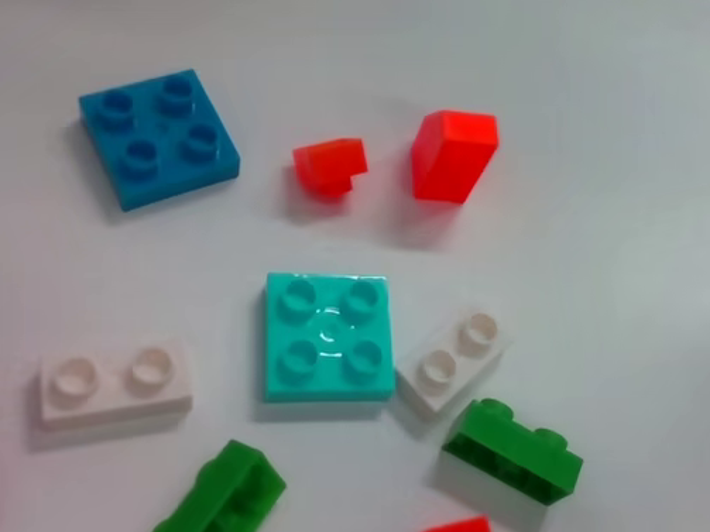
[request] What depth would a depth sensor at the camera report for the white two-stud block at <89, 388>?
[reply] 0.188 metres
[request] How wide is the blue block at <161, 140>, for grasping purposes?
[reply] 0.032 metres
[request] Estimate how far the blue block at <161, 140> lies from the white two-stud block at <89, 388> in the physical scene.
[reply] 0.070 metres
[request] Checking: how far is the blue block at <161, 140> from my camera right now?
[reply] 0.226 metres
[request] I'm wondering whether the white two-stud block at <89, 388> is less wide than 0.032 metres.
[reply] yes
